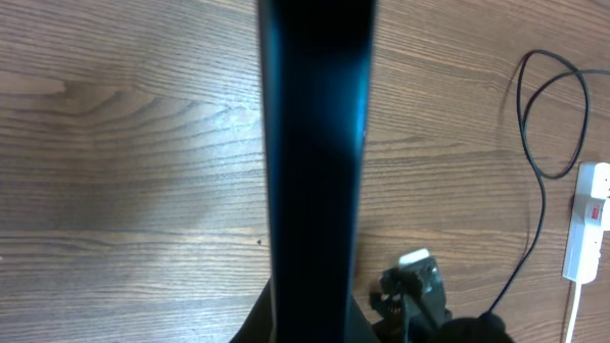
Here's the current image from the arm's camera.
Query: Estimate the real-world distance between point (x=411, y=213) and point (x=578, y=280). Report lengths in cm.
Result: 37.4
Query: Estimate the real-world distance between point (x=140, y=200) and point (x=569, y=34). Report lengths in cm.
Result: 63.6
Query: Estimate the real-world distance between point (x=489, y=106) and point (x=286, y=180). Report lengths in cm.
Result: 48.7
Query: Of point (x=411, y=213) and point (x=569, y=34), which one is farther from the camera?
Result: point (x=569, y=34)
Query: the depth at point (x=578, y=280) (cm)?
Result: 54.7
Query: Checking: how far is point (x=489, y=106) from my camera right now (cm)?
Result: 45.1
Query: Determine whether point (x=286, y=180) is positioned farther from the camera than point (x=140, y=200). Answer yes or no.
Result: No.
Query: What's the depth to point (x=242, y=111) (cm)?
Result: 32.4
